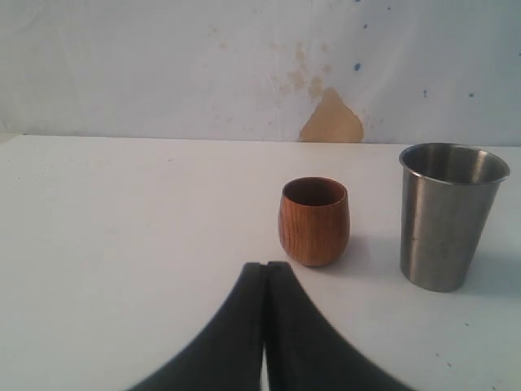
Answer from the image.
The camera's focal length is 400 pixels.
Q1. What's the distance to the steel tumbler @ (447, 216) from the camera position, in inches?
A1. 13.6in

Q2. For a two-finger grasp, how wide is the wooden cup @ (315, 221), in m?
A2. 0.073m

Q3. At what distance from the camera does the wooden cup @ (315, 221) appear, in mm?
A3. 395mm

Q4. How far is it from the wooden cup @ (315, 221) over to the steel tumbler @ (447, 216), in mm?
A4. 117mm

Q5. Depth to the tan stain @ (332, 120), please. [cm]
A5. 68.2cm

